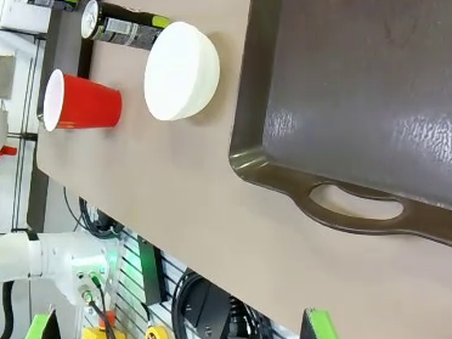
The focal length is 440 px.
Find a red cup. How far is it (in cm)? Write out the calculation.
Location: (78, 102)
Endpoints: (82, 78), (82, 128)
Span in the image = 128 - 78 = 50 px
Physical span ≈ 7.9 cm
Depth = focal length · physical span / span in the image = 440 · 7.9 / 50 = 69.5 cm
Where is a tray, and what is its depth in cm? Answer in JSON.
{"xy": [400, 58], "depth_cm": 28.8}
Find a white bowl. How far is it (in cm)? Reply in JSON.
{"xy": [184, 62], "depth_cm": 45.8}
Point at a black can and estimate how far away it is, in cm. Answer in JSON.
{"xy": [108, 22], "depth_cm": 52.5}
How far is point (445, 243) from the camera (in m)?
0.24
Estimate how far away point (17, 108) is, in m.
3.98
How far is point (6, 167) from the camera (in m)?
4.15
